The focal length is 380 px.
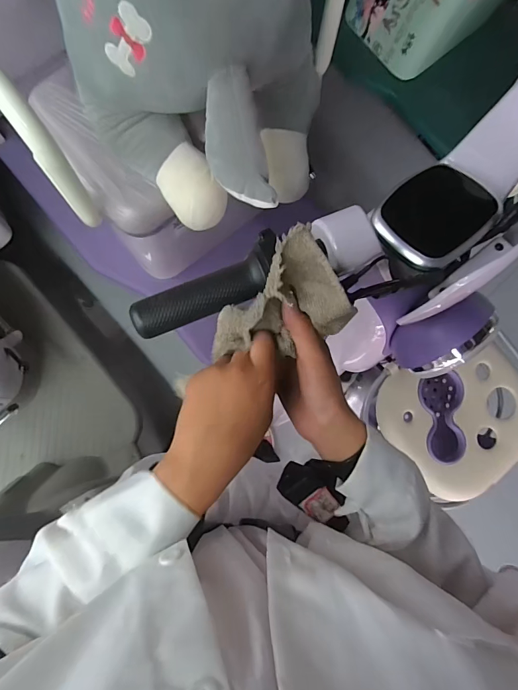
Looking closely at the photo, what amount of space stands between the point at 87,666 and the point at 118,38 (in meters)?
0.603

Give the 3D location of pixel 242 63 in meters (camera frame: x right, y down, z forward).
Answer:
(-0.021, -0.356, 0.487)

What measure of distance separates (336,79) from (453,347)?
1.215 metres

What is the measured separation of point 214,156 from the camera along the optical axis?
1.822 ft

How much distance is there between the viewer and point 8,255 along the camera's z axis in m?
1.290

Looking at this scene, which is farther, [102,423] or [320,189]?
[320,189]

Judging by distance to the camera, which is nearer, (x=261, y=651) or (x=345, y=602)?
(x=261, y=651)

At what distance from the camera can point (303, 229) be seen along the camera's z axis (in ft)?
0.920

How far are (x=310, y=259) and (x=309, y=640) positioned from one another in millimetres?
234

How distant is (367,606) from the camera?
187 mm

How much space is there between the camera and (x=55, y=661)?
0.554 ft

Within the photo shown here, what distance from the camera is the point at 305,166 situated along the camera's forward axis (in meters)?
0.735

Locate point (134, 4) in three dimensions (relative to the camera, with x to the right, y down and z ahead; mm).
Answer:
(-137, -375, 423)

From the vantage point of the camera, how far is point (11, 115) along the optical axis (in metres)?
0.502

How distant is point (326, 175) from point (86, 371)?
0.961m

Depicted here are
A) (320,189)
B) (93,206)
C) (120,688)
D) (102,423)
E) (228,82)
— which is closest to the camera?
(120,688)

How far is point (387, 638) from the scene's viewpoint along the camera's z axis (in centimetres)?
17.2

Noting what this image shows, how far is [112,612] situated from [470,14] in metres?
1.574

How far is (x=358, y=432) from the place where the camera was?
0.319 m

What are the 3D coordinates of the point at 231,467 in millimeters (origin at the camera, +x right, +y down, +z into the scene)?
(-20, 88, 275)

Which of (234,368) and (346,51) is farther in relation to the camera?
(346,51)

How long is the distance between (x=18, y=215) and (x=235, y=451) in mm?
1357

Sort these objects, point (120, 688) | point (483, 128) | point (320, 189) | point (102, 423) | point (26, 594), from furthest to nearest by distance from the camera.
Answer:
point (320, 189) → point (102, 423) → point (483, 128) → point (26, 594) → point (120, 688)
